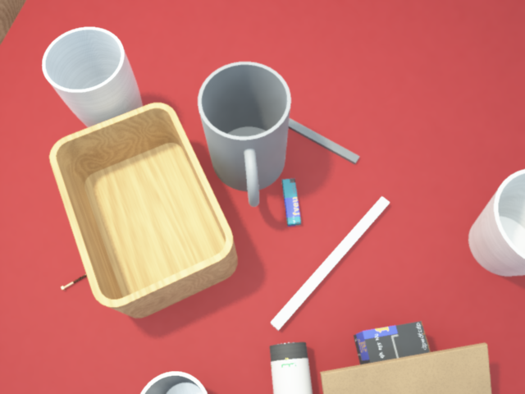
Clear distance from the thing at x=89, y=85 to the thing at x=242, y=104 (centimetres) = 7.4
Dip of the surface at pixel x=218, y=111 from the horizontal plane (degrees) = 90
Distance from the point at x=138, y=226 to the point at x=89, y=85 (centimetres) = 15.9
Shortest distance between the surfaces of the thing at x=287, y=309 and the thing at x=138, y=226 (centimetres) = 5.9
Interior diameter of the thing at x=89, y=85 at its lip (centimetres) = 6.8
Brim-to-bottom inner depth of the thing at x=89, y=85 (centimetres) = 11.2
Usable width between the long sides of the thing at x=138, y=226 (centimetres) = 11.0
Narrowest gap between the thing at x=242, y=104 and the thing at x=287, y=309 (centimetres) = 8.5
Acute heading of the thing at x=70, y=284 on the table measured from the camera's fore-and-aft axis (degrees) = 58
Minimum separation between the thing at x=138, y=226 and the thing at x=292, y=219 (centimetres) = 5.9
